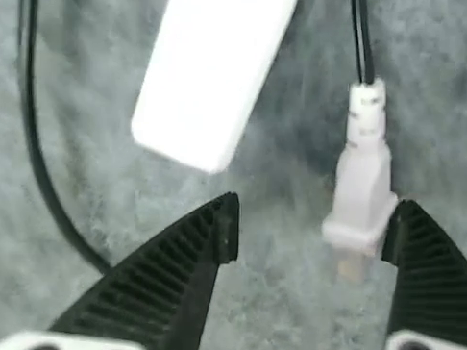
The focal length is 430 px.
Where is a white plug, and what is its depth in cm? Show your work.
Pixel: (364, 199)
Edges: (336, 172), (390, 184)
Size in pixels = √((390 − 336)² + (184 − 172)²) = 55 px
Physical size ≈ 1.6 cm
Depth = focal length × physical size ÷ size in pixels = 430 × 1.6 ÷ 55 = 12.5 cm
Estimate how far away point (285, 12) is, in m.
0.08
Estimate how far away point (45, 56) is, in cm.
11.3
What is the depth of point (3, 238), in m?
0.14
